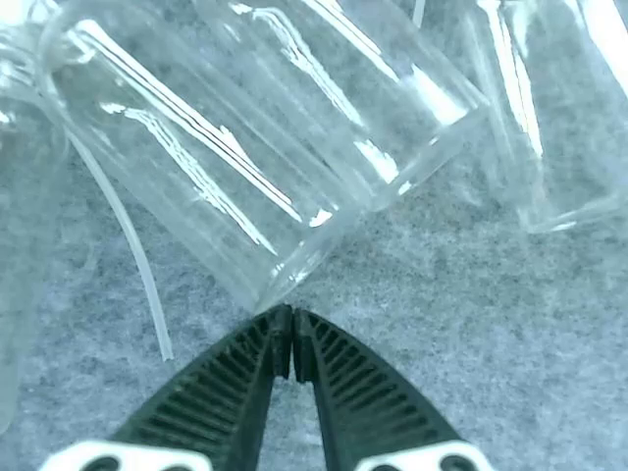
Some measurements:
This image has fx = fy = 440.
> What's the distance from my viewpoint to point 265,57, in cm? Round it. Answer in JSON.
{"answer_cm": 15}
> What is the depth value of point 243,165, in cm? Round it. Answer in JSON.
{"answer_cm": 14}
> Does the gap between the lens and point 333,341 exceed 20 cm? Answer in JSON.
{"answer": false}
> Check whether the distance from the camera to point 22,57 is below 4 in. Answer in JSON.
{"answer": false}
